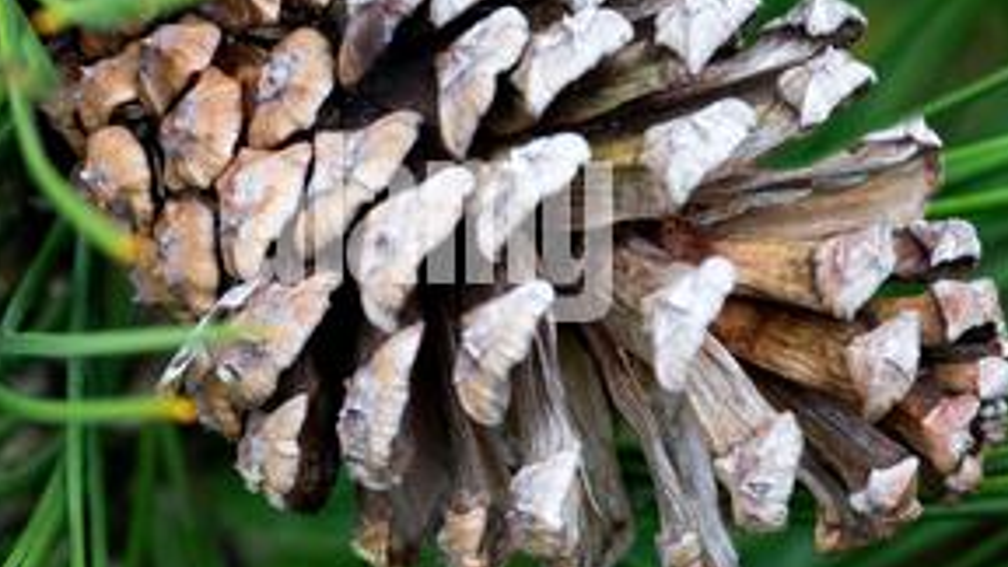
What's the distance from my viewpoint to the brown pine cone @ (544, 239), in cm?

I'd estimate 24.0 centimetres.

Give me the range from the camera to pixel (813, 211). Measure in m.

The camera is 0.247 metres from pixel (813, 211).

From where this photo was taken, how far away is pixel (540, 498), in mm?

It's about 236 millimetres away.

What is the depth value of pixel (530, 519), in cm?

Looks like 23.7 centimetres.

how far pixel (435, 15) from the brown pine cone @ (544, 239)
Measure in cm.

About 1.7 centimetres, straight-line.

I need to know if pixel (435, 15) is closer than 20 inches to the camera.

yep

